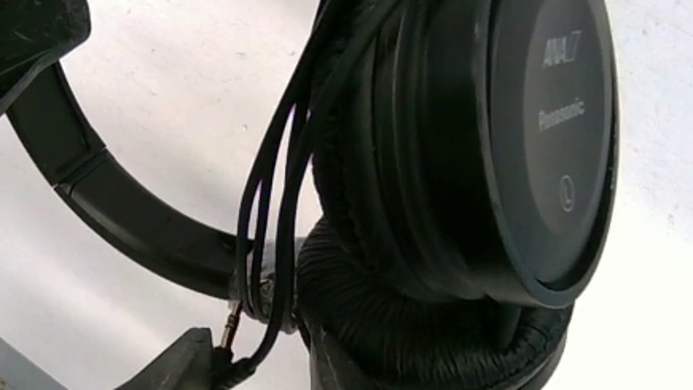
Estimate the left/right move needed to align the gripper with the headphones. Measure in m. 0.036 m to the right.
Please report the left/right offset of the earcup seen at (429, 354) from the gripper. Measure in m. 0.038 m to the right.
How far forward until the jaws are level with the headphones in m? About 0.012 m.
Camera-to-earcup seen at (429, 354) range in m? About 0.140 m.
